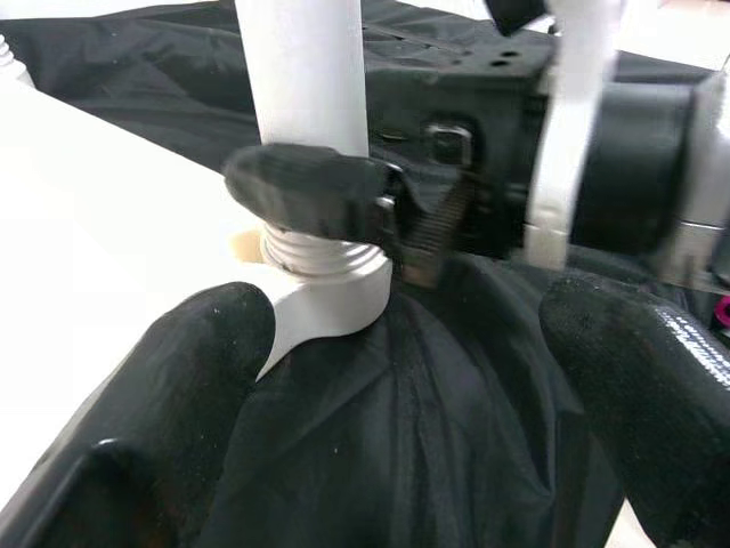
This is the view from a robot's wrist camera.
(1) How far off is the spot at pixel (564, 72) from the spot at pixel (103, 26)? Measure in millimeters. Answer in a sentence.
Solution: Measured point to point, the spot at pixel (103, 26) and the spot at pixel (564, 72) are 443 millimeters apart.
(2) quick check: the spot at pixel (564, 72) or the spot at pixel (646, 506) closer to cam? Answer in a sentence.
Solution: In the depth comparison of the spot at pixel (564, 72) and the spot at pixel (646, 506), the closer one is the spot at pixel (646, 506).
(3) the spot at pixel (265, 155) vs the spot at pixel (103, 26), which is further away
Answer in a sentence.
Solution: Of the pair the spot at pixel (265, 155) and the spot at pixel (103, 26), the one farther out is the spot at pixel (103, 26).
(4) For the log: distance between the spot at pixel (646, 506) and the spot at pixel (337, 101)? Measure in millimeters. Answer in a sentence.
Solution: The real-world distance between the spot at pixel (646, 506) and the spot at pixel (337, 101) is approximately 120 millimeters.
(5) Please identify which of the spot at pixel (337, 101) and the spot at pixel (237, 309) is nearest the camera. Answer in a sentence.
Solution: Comparing the spot at pixel (337, 101) with the spot at pixel (237, 309), the nearer to the camera is the spot at pixel (237, 309).
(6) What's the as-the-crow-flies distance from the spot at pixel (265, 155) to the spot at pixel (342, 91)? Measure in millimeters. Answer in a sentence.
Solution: From the spot at pixel (265, 155) to the spot at pixel (342, 91) it is 30 millimeters.
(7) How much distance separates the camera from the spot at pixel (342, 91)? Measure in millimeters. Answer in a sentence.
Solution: The camera is separated from the spot at pixel (342, 91) by 135 millimeters.
